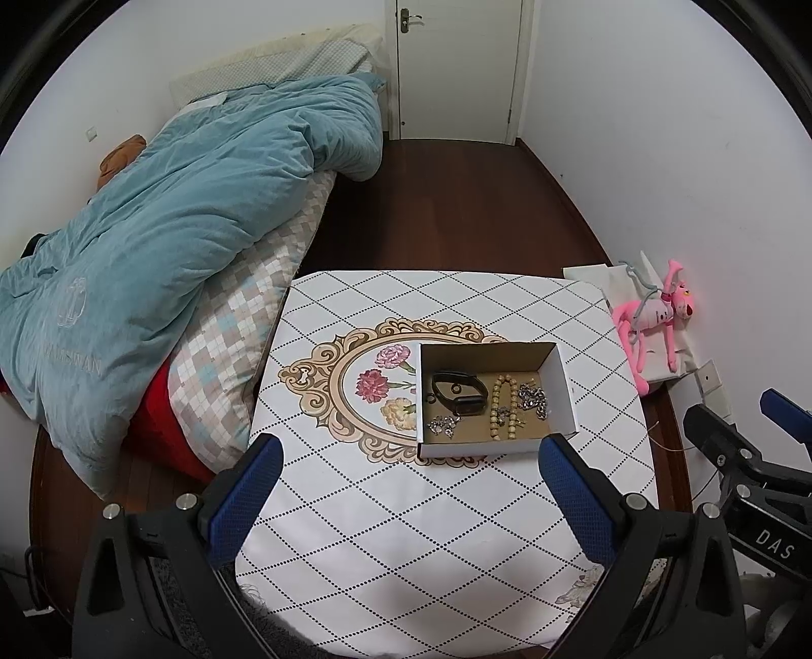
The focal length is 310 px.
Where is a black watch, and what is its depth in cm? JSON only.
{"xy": [463, 406], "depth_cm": 36.0}
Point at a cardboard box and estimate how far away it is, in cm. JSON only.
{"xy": [539, 360], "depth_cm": 38.9}
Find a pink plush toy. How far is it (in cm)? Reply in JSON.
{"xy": [635, 317], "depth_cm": 72.2}
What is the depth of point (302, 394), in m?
0.40
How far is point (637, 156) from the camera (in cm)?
74.1
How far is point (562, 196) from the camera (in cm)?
140.4
